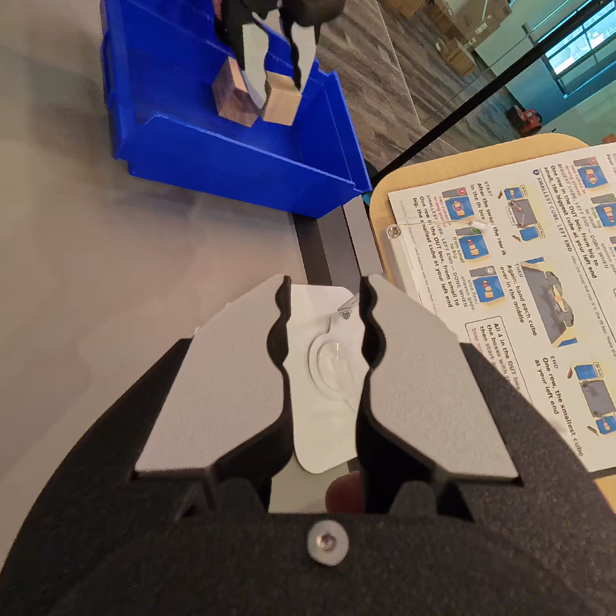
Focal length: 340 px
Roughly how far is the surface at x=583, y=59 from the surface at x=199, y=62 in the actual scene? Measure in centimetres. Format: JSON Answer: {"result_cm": 610.7}
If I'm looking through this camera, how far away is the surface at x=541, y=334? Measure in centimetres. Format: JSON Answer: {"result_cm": 29.2}
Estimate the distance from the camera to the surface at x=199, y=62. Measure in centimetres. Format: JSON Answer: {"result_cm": 45.6}
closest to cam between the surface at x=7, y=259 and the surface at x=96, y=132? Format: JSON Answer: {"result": "surface at x=7, y=259"}
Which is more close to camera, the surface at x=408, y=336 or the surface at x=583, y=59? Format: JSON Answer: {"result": "surface at x=408, y=336"}
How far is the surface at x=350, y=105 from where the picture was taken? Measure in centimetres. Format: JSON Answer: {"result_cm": 231.7}
